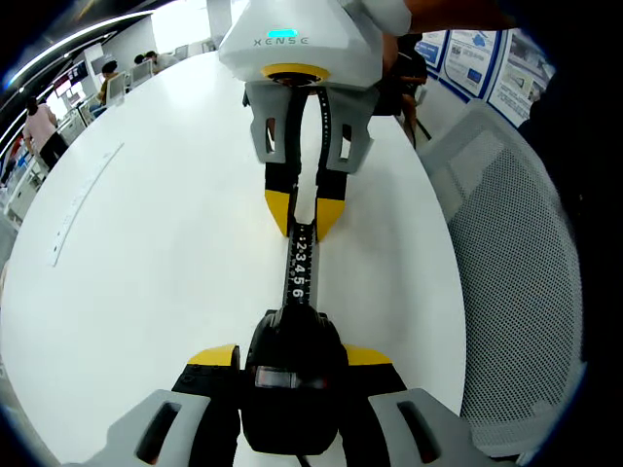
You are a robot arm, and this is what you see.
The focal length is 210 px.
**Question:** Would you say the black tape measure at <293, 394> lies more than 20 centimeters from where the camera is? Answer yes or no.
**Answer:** no

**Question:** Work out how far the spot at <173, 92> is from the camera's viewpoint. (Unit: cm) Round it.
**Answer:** 42 centimeters

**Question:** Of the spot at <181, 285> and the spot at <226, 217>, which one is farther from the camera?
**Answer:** the spot at <226, 217>

